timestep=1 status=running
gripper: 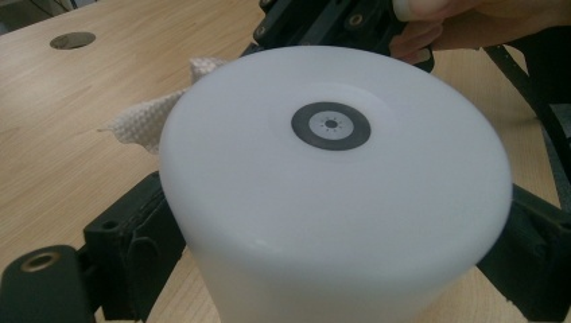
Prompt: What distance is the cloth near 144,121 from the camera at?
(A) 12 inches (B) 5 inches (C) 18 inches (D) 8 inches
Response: (B) 5 inches

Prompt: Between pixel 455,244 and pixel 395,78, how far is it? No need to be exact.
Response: 2 inches.

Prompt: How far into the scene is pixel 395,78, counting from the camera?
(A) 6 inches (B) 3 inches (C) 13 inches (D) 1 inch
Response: (B) 3 inches

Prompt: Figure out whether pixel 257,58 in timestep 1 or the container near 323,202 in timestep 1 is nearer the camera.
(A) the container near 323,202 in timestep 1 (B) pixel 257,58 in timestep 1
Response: (A) the container near 323,202 in timestep 1

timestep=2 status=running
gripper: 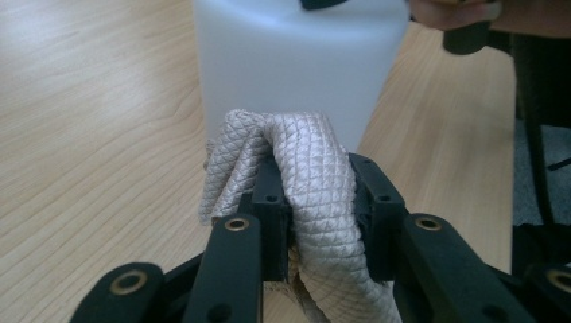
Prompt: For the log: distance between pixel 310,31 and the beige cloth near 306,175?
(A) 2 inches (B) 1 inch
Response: (A) 2 inches

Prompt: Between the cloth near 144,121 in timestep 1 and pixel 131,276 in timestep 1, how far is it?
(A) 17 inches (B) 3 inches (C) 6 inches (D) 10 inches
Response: (B) 3 inches

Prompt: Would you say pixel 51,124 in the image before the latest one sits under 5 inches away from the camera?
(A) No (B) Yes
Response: (A) No

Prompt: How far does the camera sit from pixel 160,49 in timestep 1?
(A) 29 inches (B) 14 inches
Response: (B) 14 inches

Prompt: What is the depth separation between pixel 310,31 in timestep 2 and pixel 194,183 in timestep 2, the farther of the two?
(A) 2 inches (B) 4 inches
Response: (B) 4 inches

